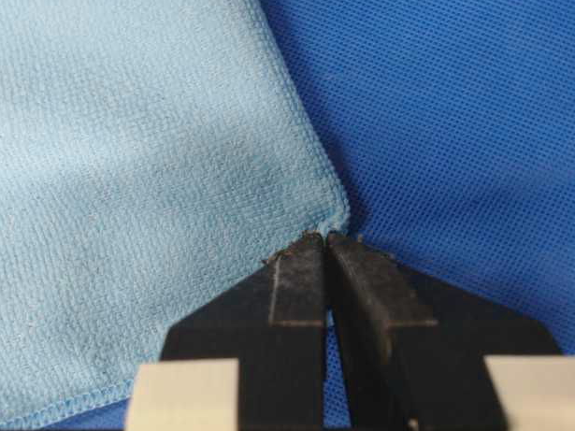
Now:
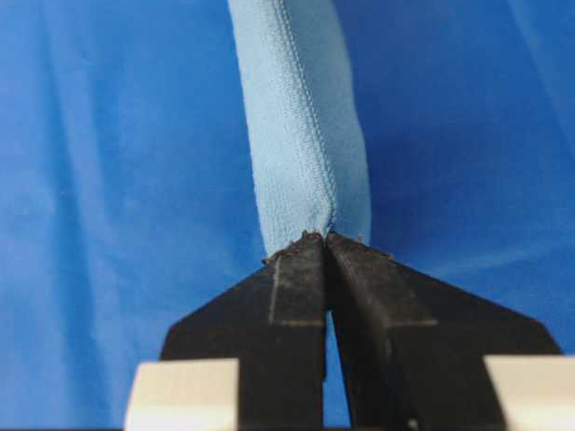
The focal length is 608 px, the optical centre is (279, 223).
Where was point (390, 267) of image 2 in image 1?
on the gripper
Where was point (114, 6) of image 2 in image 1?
out of view
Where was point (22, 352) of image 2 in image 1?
out of view
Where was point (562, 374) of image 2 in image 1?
on the gripper
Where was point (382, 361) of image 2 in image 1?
on the gripper
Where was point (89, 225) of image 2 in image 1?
out of view
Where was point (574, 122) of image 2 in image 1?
out of view
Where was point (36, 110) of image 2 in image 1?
out of view
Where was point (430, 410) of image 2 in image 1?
on the gripper
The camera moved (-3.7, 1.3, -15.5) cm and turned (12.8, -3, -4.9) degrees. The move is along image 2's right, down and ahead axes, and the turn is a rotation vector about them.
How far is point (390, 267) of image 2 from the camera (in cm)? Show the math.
Same point in image 1: it moves with the camera, so can't triangulate
Estimated depth ~ 11.7 cm
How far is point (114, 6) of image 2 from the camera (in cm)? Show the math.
Same point in image 1: out of view, so can't triangulate
Estimated depth ~ 38.7 cm
